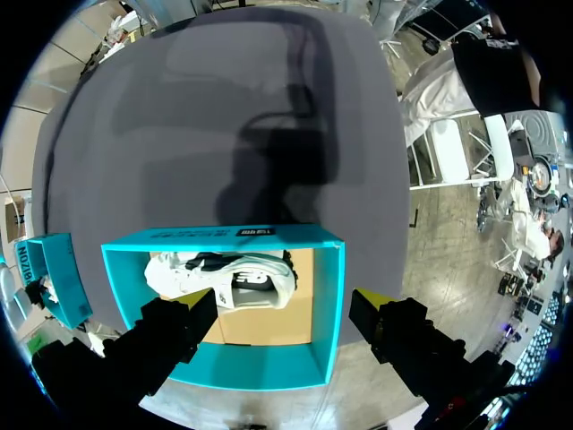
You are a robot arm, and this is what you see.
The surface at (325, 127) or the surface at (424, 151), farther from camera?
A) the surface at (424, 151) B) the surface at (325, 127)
A
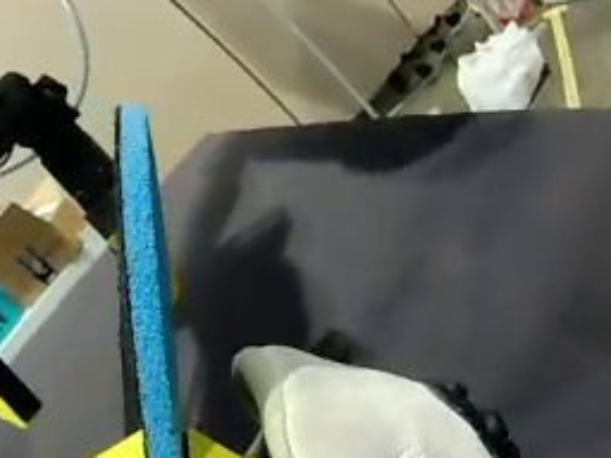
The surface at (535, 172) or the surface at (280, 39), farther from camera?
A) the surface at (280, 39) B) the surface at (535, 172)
A
